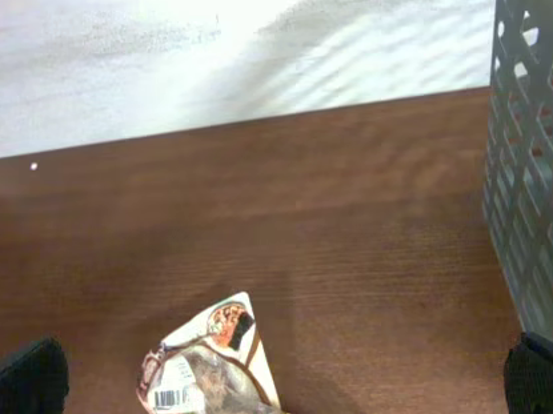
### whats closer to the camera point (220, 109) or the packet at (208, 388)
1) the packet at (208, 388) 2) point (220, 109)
1) the packet at (208, 388)

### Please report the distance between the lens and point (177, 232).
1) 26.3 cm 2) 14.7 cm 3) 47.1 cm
3) 47.1 cm

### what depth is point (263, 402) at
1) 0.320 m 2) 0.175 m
1) 0.320 m

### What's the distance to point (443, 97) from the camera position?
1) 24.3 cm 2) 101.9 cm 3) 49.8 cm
3) 49.8 cm

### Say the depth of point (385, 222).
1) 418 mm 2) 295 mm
1) 418 mm

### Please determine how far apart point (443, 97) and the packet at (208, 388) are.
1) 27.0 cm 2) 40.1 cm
2) 40.1 cm

